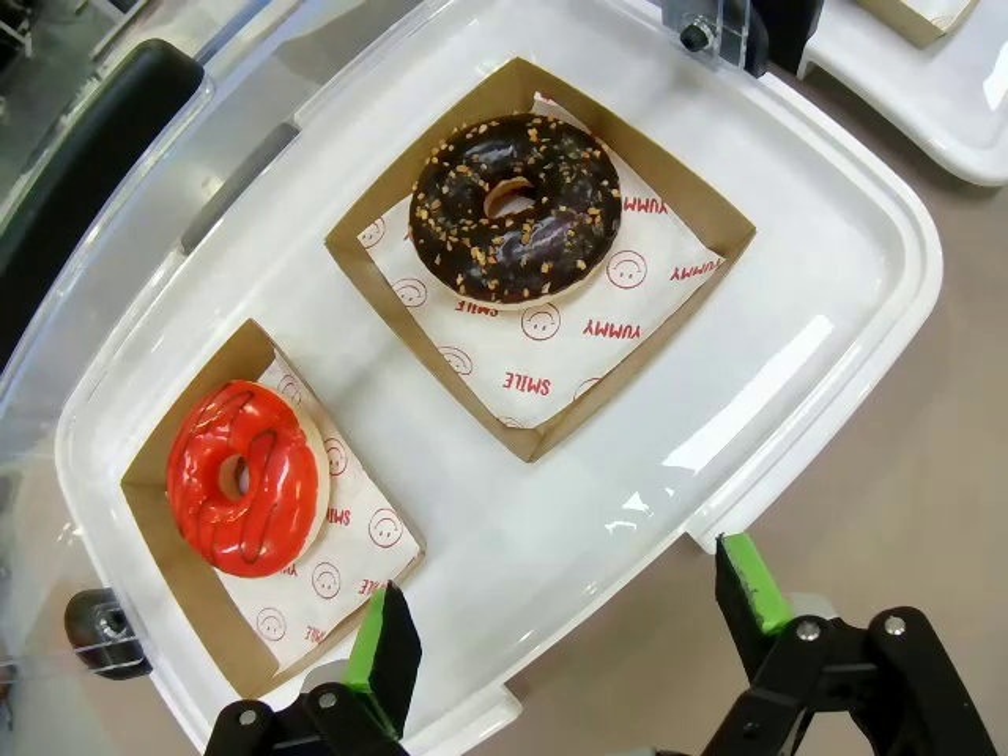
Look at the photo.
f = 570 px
width of the chocolate donut @ (x=520, y=259) (centimeters): 9.0
camera range to the paper @ (x=533, y=358) (centimeters): 25.0
d(the box @ (x=509, y=90), the red glazed donut @ (x=249, y=534)) (centimeters): 24.0
